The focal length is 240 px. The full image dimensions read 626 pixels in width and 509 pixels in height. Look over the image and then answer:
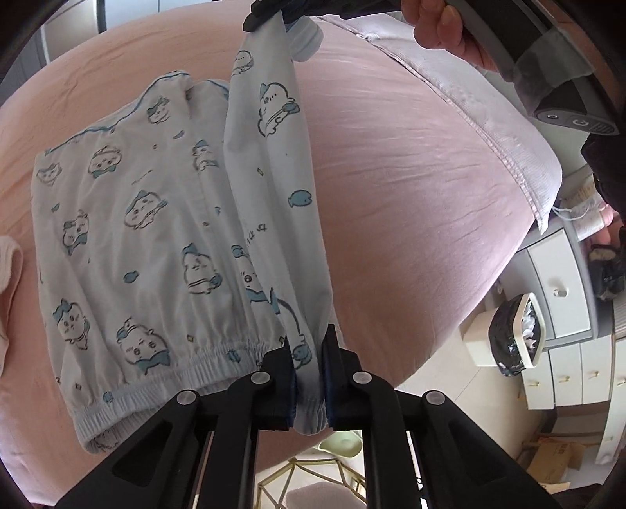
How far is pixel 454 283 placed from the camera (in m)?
0.185

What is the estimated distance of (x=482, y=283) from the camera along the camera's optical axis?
0.646 ft

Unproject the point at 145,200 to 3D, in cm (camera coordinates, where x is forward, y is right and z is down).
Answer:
(13.6, -11.5, -4.7)

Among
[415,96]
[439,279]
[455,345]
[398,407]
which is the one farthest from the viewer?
[455,345]

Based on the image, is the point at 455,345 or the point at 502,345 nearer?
the point at 502,345

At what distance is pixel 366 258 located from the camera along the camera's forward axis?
168 mm

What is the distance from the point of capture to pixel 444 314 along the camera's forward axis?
0.561 ft

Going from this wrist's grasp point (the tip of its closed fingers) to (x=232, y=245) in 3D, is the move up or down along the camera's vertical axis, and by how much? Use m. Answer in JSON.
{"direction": "up", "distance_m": 0.047}

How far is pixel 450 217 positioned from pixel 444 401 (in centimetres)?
20.3

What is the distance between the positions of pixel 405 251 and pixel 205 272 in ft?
0.478

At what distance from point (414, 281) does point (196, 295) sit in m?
0.153

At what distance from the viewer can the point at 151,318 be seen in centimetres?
11.7

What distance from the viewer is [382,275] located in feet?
0.547

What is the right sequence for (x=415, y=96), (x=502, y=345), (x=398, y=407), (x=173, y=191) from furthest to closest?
(x=502, y=345), (x=415, y=96), (x=173, y=191), (x=398, y=407)

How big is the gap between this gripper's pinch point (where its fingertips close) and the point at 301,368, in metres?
0.042

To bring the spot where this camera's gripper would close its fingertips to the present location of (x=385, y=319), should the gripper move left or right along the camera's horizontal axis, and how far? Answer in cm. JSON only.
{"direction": "right", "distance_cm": 5.2}

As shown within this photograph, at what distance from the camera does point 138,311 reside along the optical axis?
0.381 feet

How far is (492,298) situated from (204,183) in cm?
103.7

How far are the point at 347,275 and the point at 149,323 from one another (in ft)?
0.423

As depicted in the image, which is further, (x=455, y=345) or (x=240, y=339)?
(x=455, y=345)

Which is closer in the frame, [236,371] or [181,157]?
[236,371]

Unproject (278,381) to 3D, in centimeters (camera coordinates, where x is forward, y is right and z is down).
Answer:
(8.0, -1.1, 4.1)

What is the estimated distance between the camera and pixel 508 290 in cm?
65.3

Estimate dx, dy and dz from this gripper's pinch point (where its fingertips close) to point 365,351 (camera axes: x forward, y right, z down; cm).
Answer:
(1.4, 3.5, 1.9)

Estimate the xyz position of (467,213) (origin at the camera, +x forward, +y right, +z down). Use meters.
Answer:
(0.226, 0.178, -0.060)

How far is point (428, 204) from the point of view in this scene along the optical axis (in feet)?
0.684
